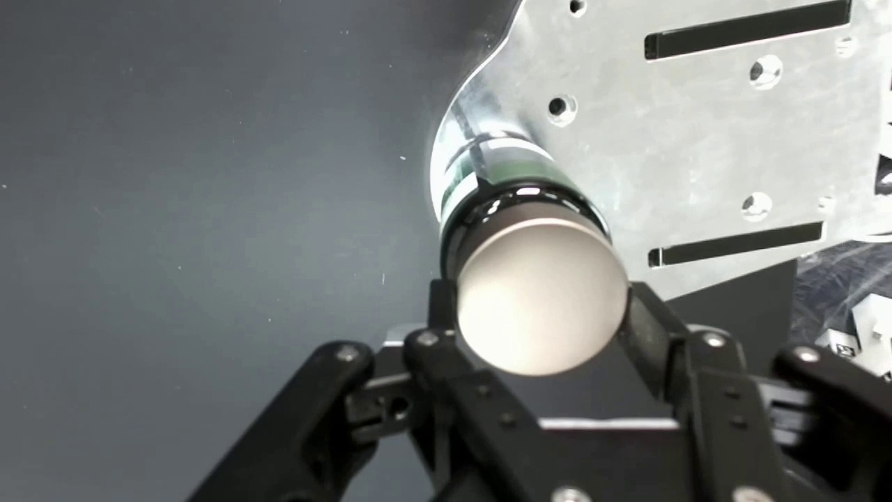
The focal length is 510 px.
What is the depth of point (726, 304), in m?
0.322
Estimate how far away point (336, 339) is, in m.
0.327
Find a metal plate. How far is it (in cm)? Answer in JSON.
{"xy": [683, 140], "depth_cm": 26.2}
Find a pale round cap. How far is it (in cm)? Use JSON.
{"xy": [543, 283], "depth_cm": 15.7}
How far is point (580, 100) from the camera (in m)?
0.252
